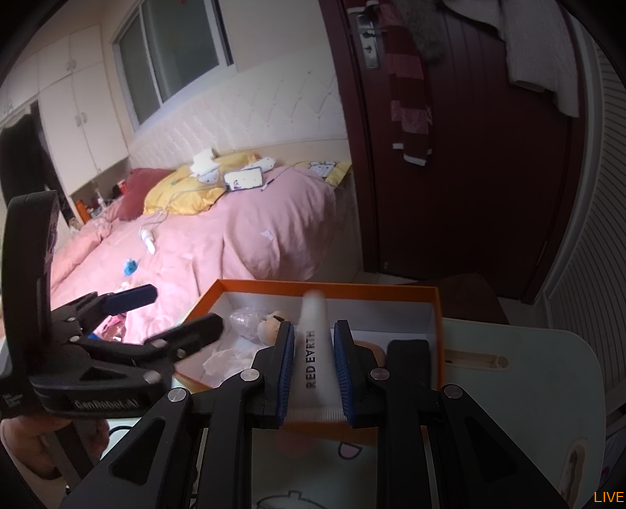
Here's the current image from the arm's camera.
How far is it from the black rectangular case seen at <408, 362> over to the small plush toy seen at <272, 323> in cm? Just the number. 14.1
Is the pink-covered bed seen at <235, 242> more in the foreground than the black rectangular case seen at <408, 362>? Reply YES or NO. NO.
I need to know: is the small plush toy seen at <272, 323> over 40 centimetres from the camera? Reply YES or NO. NO.
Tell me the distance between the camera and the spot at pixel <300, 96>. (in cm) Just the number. 67.8
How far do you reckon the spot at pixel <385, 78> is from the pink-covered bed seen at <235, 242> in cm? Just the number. 63.0
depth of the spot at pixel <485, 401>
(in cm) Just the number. 14.9
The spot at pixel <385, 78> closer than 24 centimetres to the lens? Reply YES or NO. NO.
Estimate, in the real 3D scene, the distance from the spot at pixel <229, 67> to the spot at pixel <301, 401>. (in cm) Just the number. 110.0
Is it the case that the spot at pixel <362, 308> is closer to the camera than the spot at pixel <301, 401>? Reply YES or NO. NO.
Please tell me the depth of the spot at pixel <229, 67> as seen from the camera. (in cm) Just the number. 68.7
